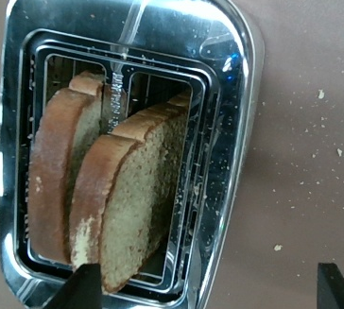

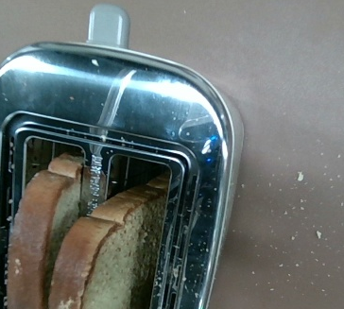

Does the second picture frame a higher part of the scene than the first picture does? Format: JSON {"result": "yes"}
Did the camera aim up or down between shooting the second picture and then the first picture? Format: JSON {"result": "down"}
